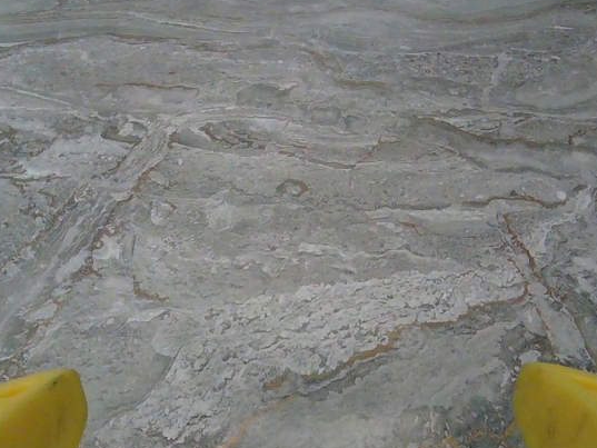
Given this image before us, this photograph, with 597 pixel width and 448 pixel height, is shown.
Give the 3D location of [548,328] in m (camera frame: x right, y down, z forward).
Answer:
(0.093, 0.039, 0.160)

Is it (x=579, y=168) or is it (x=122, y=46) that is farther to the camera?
(x=122, y=46)

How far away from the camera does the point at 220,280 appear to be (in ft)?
0.58

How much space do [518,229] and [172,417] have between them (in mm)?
158

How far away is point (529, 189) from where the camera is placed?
202mm

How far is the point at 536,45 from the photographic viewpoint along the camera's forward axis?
0.28 m

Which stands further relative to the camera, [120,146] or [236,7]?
[236,7]

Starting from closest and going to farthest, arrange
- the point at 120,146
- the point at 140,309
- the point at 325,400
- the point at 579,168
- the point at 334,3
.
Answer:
the point at 325,400 < the point at 140,309 < the point at 579,168 < the point at 120,146 < the point at 334,3

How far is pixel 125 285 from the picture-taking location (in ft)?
0.59

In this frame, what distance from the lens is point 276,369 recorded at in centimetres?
15.5

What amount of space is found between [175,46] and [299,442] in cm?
26.0

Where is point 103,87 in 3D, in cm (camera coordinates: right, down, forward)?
(-12.1, -8.5, 26.7)

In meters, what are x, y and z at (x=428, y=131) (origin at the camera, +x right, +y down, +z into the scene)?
(0.069, -0.049, 0.230)

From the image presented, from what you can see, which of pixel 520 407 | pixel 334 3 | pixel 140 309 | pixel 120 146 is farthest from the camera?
pixel 334 3

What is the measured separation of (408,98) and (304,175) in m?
0.08

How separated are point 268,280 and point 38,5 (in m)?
0.32

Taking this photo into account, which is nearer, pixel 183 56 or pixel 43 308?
pixel 43 308

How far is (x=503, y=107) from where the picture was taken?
9.46 inches

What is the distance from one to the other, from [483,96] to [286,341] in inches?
7.14

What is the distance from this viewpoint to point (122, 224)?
0.20m

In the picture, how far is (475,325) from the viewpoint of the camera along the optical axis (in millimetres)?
162

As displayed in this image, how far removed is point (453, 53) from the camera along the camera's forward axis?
274mm

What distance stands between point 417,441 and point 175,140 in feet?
0.60
